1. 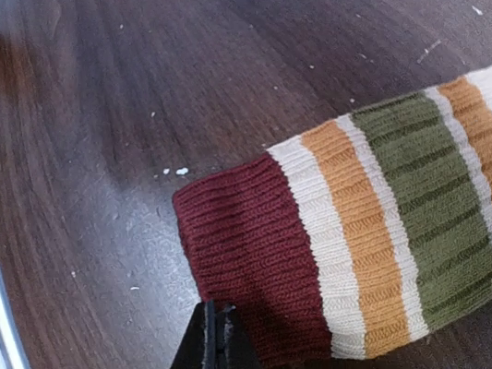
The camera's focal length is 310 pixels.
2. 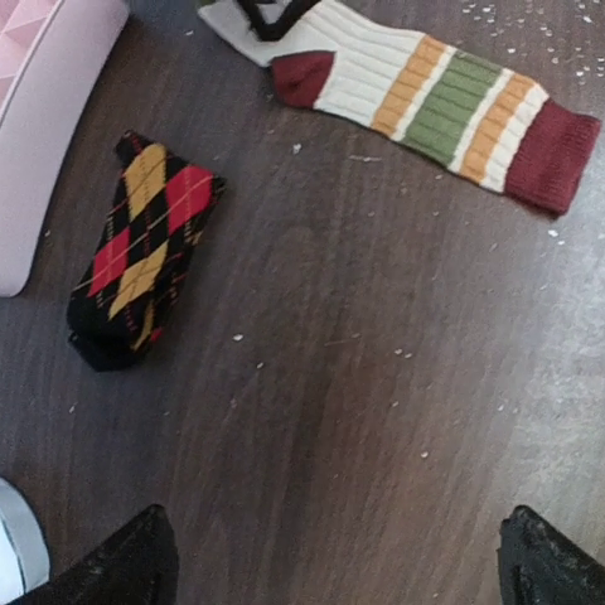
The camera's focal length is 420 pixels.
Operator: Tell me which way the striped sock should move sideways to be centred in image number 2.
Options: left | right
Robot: left
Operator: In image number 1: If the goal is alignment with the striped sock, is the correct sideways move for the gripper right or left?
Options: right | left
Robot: right
